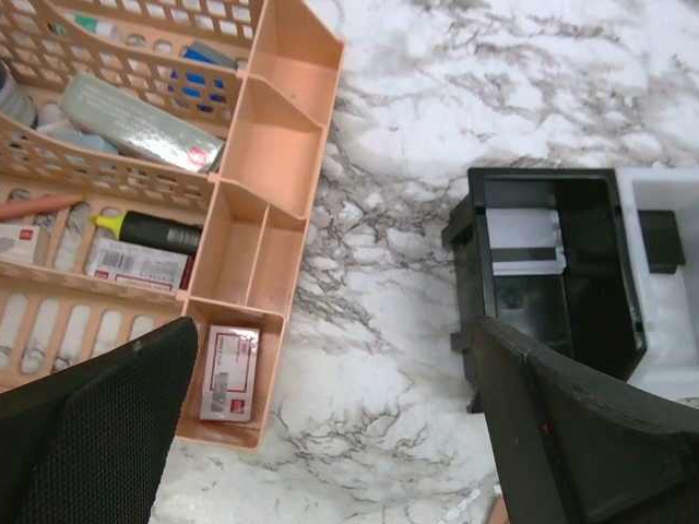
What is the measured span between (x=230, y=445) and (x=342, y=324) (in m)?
0.132

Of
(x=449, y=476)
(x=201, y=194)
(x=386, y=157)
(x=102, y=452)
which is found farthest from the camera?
(x=386, y=157)

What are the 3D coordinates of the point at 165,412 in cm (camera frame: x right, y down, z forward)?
(-4.8, 3.9, 12.3)

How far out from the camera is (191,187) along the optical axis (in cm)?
33.8

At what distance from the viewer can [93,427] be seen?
0.090 m

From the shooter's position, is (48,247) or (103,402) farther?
(48,247)

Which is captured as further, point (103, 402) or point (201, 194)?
point (201, 194)

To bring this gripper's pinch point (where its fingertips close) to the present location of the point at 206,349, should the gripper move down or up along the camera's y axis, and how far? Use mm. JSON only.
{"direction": "down", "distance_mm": 47}

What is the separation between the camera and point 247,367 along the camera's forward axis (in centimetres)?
35.5

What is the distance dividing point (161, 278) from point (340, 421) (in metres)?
0.177

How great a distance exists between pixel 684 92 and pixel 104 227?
571 mm

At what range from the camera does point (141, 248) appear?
14.40 inches

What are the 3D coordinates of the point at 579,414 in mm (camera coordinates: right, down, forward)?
(39, 26, 80)

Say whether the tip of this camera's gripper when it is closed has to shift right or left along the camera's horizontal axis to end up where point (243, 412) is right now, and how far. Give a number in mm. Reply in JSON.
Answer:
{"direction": "left", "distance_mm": 73}

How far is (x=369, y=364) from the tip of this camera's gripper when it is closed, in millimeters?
244

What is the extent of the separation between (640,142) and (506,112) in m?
0.141

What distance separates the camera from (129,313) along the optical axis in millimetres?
367

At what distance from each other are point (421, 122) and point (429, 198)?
7.4 centimetres

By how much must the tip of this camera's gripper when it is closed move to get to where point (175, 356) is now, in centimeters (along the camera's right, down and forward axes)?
(-4.3, 0.5, -1.9)

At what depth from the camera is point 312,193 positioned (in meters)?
0.366

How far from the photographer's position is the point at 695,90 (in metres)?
0.486

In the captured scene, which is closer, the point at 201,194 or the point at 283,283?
the point at 201,194

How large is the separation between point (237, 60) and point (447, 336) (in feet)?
0.984

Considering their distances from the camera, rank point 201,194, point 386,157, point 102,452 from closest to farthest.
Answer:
1. point 102,452
2. point 201,194
3. point 386,157

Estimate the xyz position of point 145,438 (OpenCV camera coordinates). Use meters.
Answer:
(-0.048, 0.042, 0.111)

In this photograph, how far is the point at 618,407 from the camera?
0.248ft

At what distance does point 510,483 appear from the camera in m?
0.114
